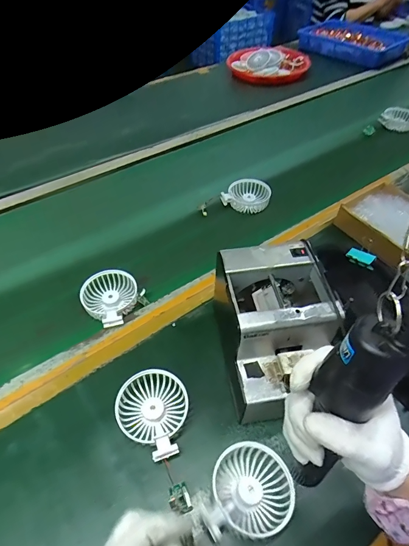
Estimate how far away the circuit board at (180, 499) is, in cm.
39.4
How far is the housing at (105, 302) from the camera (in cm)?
57.0
